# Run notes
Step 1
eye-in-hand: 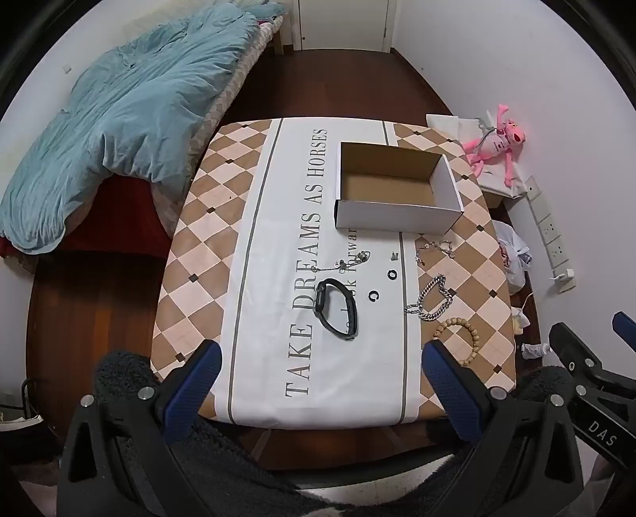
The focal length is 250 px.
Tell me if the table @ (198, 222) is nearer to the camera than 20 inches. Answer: yes
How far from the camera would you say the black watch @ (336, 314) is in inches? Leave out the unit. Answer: 12.4
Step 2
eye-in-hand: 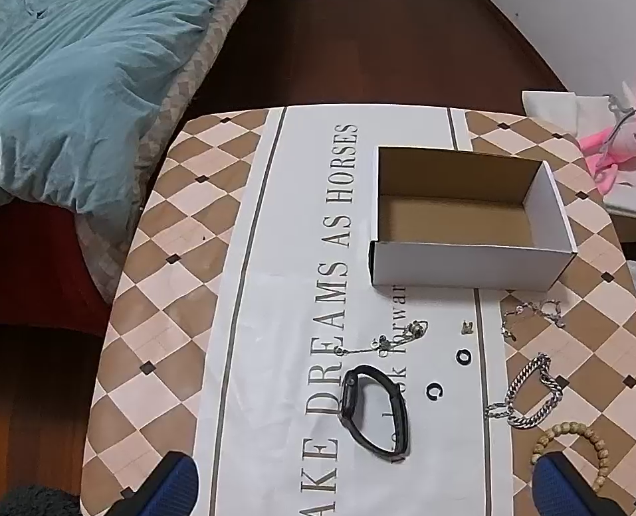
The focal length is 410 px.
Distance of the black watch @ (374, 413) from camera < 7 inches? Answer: no
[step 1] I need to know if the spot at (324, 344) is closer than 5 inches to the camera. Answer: no
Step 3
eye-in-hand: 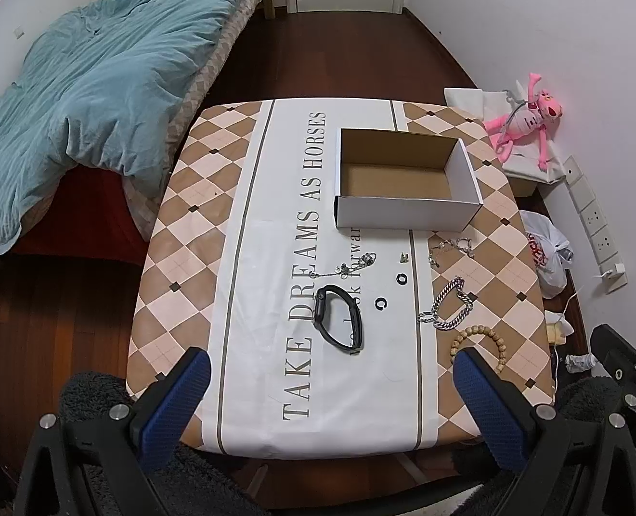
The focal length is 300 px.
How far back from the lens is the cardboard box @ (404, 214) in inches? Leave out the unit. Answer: 13.6
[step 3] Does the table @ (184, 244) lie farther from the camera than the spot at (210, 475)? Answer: yes
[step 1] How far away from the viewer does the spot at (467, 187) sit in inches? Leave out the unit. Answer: 15.4
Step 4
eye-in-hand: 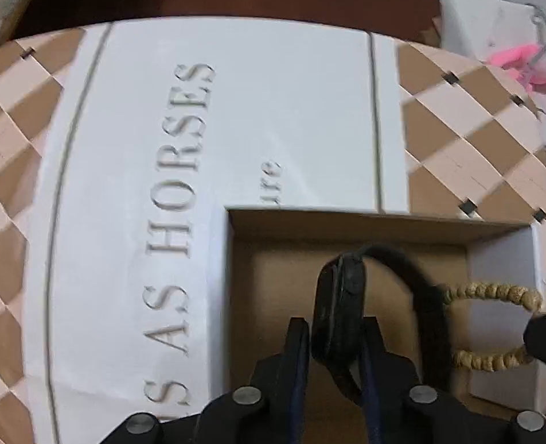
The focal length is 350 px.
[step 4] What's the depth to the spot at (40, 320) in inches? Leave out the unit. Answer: 7.7
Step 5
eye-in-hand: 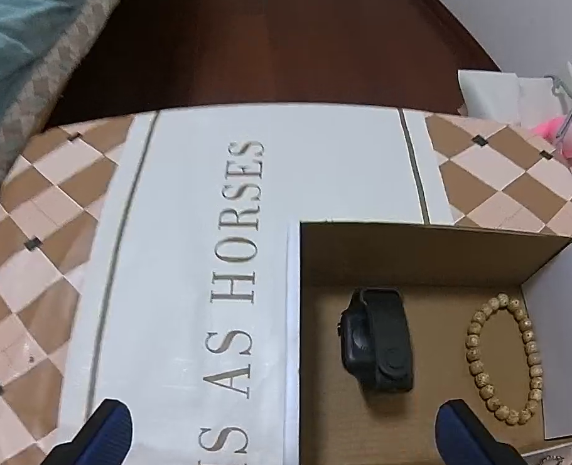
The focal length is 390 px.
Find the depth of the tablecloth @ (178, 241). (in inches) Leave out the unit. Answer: 10.4
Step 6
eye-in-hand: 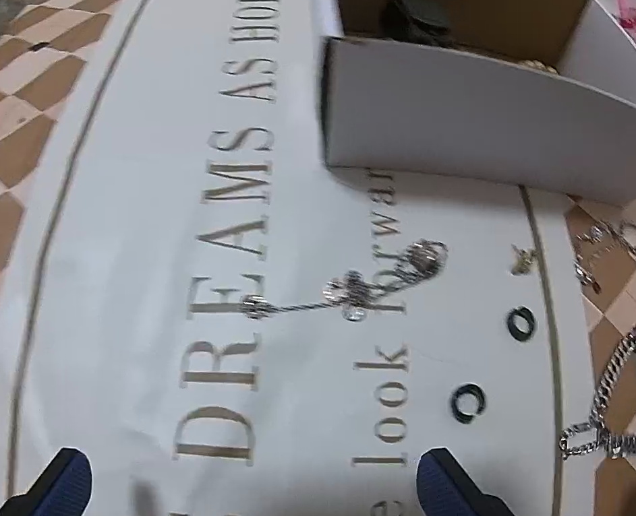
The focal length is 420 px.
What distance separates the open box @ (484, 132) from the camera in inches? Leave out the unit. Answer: 6.2
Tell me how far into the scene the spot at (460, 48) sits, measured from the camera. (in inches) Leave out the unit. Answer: 9.2
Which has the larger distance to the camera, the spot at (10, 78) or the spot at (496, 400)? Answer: spot at (10, 78)
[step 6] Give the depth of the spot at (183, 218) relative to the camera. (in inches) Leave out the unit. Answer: 6.6
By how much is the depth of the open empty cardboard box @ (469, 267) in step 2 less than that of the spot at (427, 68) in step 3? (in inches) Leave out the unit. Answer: 38.9
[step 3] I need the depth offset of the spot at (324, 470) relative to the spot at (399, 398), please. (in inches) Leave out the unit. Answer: 11.8
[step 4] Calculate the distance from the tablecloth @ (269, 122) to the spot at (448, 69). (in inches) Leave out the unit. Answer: 6.8
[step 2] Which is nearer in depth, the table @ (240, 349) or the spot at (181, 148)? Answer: table @ (240, 349)
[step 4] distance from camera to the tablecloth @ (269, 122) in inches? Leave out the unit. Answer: 9.4
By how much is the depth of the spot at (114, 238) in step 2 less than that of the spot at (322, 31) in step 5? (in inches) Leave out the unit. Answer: 30.3
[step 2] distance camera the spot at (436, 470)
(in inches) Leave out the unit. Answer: 10.9
